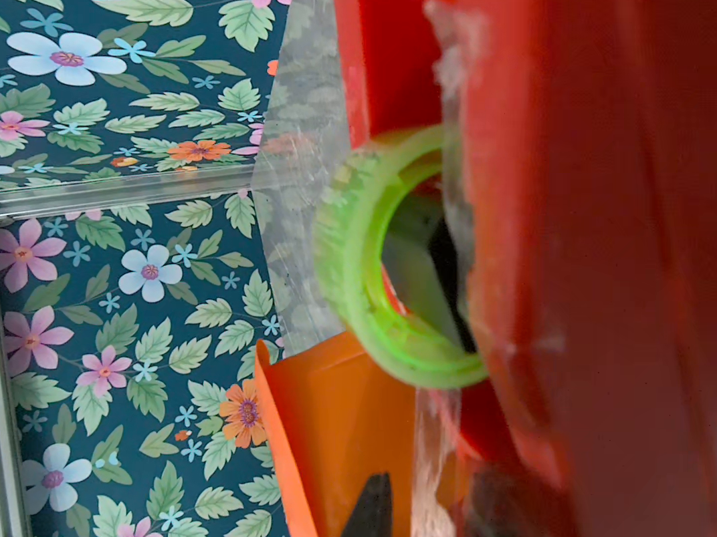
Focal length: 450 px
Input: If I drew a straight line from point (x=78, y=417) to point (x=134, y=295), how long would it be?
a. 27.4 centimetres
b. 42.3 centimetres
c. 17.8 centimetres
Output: c
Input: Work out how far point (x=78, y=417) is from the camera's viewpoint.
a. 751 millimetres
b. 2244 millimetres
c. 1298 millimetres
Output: a
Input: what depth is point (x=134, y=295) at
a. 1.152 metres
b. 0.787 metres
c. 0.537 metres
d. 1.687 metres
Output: b
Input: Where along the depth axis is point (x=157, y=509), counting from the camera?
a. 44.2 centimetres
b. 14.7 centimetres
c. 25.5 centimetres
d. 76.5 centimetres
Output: d
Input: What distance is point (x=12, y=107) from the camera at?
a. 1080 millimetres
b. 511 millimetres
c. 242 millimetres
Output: b
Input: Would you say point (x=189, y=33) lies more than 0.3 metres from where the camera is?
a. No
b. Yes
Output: b
